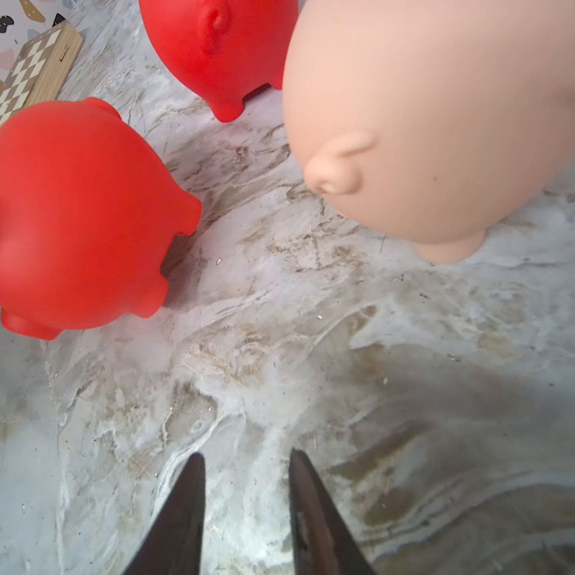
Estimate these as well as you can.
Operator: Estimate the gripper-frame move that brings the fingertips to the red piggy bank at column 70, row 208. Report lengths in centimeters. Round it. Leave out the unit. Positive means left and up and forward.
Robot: [+8, +5, +7]
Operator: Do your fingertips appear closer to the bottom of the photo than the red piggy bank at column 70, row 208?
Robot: yes
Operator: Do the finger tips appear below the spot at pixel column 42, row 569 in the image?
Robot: no
